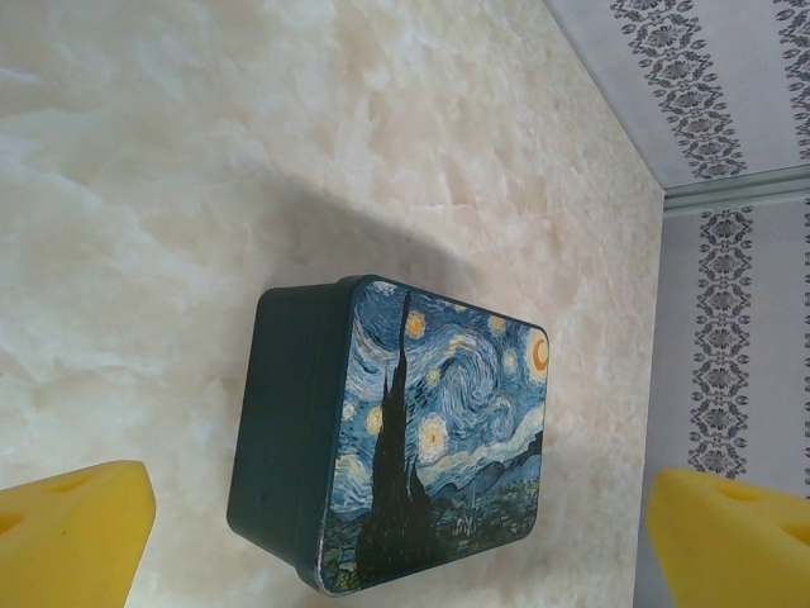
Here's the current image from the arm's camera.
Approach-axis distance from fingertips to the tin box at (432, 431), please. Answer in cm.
11.6

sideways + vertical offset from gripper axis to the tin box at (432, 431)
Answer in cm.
1.5 right, 8.3 down

